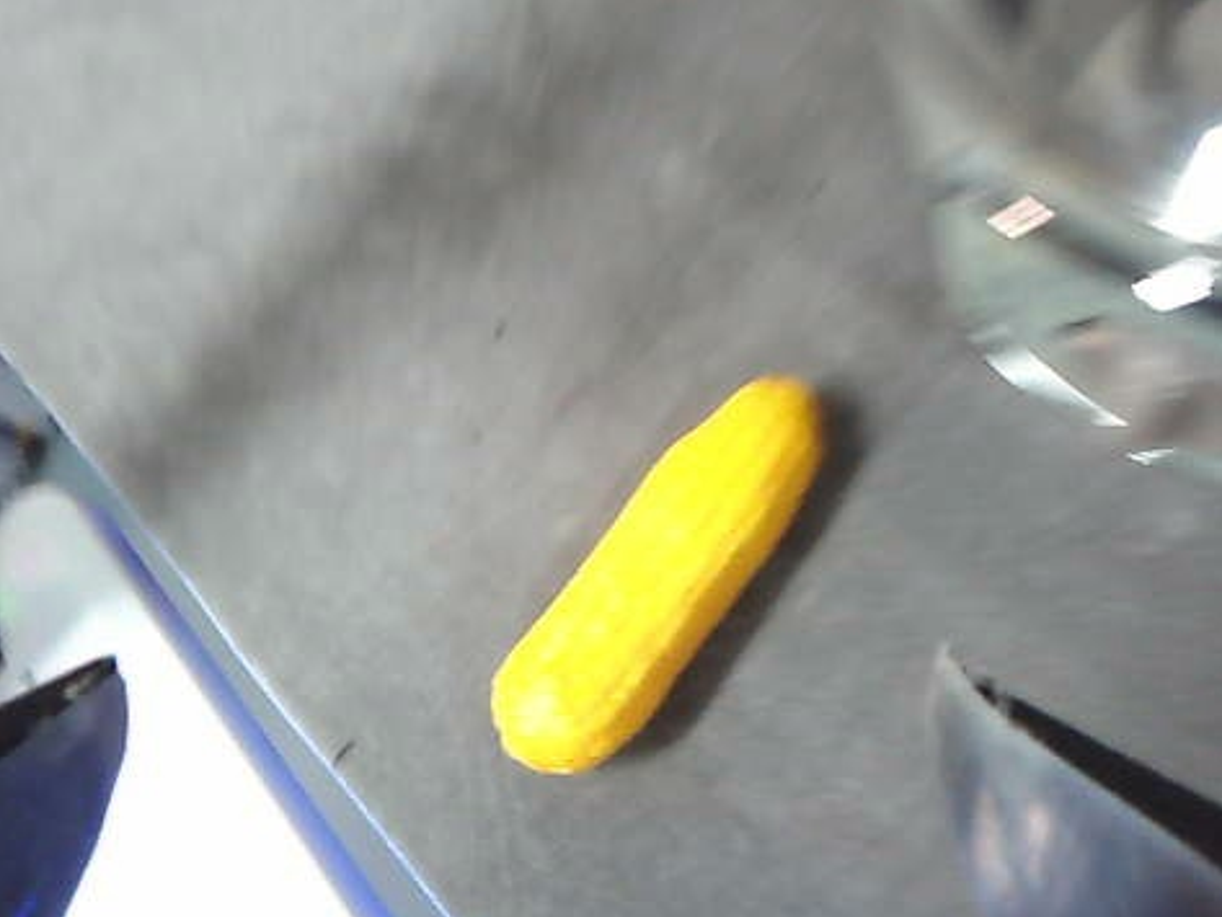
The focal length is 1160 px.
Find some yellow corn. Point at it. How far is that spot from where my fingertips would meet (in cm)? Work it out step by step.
Where the fingertips would meet: pixel (552, 687), depth ≈ 13.4 cm
Yellow corn: pixel (592, 667), depth ≈ 32.3 cm
Forward = object depth - fingertip depth = 32.3 - 13.4 = 18.9 cm
Right of the fingertips ≈ 1.1 cm
Down from the fingertips ≈ 3.1 cm
Straight-line distance = sqrt(forward^2 + right^2 + down^2) = sqrt(18.9^2 + 1.1^2 + 3.1^2) = 19.2 cm
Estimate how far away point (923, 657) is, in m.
0.320
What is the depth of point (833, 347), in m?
0.365
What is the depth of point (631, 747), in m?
0.348
